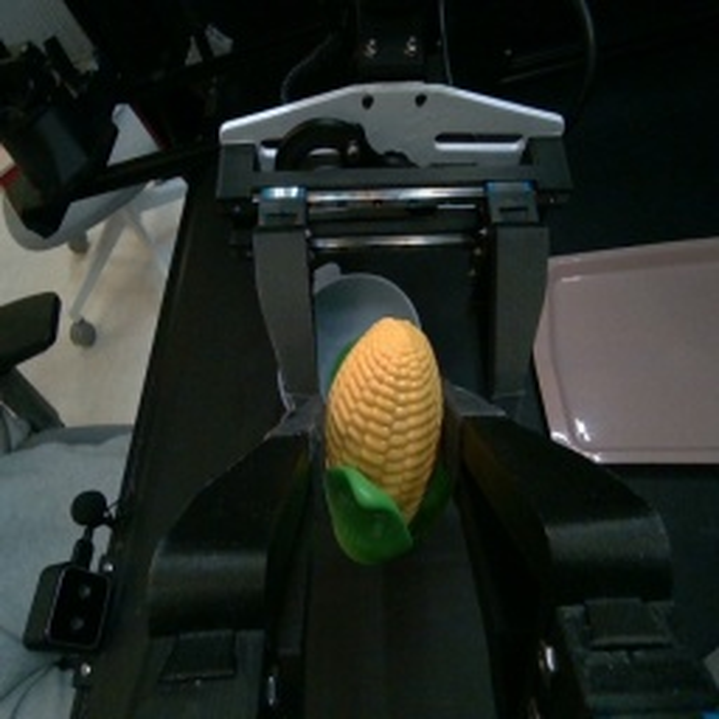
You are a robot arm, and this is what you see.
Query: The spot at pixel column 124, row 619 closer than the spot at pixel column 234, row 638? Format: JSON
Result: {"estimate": false}
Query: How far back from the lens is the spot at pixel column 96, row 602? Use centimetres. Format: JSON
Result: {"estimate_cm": 34.8}
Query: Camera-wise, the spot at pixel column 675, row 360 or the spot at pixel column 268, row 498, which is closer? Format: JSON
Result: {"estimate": "spot at pixel column 268, row 498"}
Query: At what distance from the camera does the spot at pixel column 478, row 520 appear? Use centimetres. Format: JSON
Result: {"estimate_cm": 11.6}
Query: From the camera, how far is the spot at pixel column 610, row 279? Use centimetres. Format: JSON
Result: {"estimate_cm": 38.7}
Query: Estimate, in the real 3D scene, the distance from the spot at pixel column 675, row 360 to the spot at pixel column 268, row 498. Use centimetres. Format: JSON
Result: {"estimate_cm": 37.1}
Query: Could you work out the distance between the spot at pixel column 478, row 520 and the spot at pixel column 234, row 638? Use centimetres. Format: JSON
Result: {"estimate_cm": 6.8}
